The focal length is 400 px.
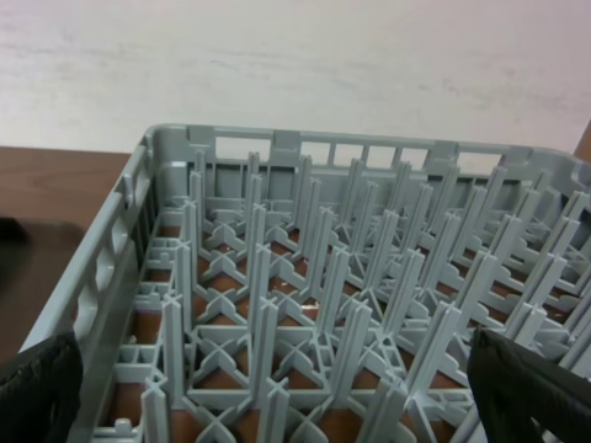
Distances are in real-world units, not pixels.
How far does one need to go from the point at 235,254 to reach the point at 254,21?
1.039ft

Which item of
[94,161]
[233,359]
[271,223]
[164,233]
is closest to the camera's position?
[233,359]

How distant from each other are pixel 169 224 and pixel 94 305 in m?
0.189

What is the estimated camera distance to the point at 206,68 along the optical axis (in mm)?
529

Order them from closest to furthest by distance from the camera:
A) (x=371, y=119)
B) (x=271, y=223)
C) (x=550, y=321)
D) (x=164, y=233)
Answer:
1. (x=550, y=321)
2. (x=164, y=233)
3. (x=271, y=223)
4. (x=371, y=119)

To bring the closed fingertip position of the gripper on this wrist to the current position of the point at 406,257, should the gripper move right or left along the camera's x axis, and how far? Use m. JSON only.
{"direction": "right", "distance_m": 0.085}

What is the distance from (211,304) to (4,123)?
465 millimetres

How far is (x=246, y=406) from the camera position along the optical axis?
0.807ft

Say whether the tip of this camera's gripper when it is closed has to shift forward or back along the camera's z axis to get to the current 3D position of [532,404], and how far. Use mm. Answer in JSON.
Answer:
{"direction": "back", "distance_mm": 21}

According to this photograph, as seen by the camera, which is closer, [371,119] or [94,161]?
[94,161]

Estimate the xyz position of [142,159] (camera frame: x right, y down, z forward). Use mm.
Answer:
(-138, -56, 349)

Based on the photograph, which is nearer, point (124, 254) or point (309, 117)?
point (124, 254)

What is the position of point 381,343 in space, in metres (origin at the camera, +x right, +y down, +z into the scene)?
(0.064, 0.092, 0.304)

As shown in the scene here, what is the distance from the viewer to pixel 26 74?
0.507m

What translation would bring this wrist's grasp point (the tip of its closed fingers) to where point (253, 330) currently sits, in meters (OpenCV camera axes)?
(-0.024, 0.046, 0.199)

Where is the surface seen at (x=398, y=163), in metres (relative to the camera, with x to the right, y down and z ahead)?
(0.114, -0.065, 0.455)

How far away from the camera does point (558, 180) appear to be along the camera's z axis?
1.550 feet

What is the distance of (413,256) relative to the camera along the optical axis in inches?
10.92

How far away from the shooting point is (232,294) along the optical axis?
323 mm

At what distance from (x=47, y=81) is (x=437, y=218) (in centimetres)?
53.4

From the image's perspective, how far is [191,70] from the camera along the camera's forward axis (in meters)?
0.529

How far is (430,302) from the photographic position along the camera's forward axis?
0.358 m

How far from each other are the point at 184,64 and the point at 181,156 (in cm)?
17.6

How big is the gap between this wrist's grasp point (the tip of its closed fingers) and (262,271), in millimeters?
168

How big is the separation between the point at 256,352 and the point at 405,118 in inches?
18.12

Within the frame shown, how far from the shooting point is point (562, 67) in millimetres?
576

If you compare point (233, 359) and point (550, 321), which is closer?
point (233, 359)
